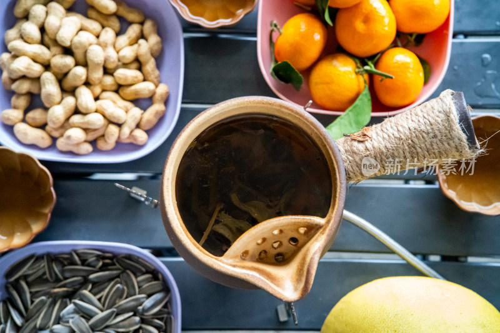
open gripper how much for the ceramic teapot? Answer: roughly 120 millimetres
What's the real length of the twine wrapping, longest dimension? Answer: roughly 77 millimetres
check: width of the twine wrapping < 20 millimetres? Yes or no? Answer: no
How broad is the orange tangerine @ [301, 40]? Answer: roughly 40 millimetres
